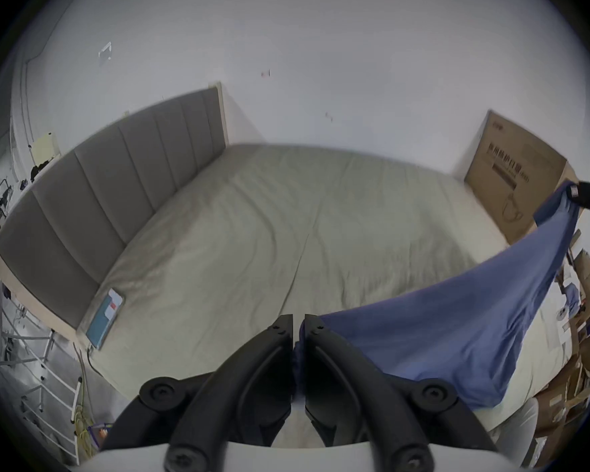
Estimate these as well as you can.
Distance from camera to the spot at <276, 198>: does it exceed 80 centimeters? No
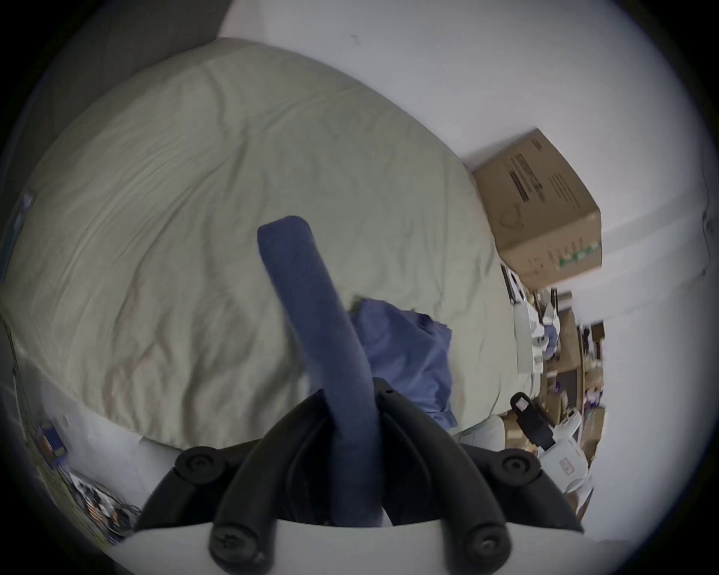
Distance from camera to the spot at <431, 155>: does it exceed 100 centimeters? No
